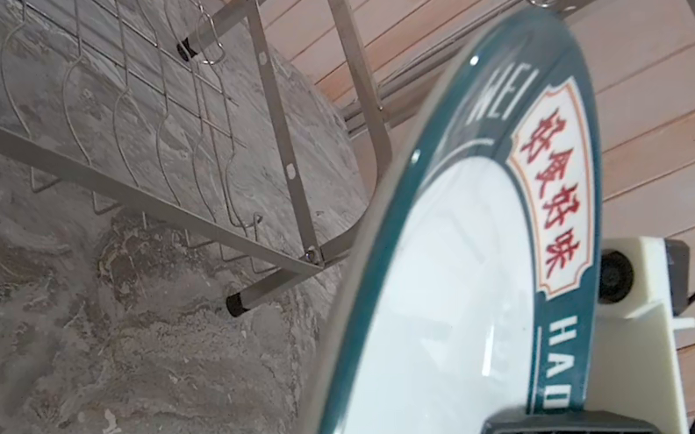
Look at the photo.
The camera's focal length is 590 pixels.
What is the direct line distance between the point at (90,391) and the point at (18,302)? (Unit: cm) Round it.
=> About 6 cm, straight-line.
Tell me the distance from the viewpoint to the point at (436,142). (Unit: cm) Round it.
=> 9 cm from the camera.
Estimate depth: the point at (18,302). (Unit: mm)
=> It's about 272 mm away.
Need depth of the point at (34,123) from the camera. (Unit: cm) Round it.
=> Its depth is about 33 cm.
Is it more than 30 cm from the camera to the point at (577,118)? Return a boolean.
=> False
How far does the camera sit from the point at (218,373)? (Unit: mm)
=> About 389 mm from the camera.
